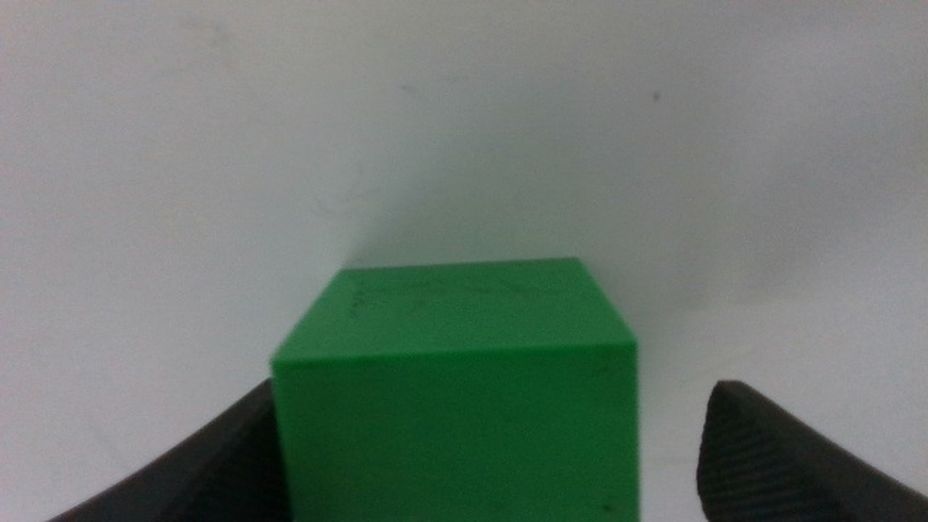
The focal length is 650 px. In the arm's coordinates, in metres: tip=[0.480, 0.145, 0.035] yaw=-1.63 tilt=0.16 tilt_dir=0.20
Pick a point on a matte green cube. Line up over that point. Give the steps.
Matte green cube: at (456, 389)
Going straight down, the gripper lands at: (500, 434)
Error right in the picture ≈ -0.007 m
Error up in the picture ≈ 0.018 m
Picture right, in the arm's axes = (cos(yaw), sin(yaw)) = (cos(-1.63), sin(-1.63)) = (-0.059, -0.998)
Picture up, in the arm's axes = (-sin(yaw), cos(yaw)) = (0.998, -0.059)
Move = error right × picture right + error up × picture up = -0.007 × (-0.059, -0.998) + 0.018 × (0.998, -0.059) = (0.018, 0.006) m
Target = tip + move = (0.480, 0.145) + (0.018, 0.006) = (0.498, 0.151) m
Length of the move = √(0.018² + 0.006²) = 0.019 m
Lined up before the move (within 0.02 m)? 0.019 < 0.02, so yes
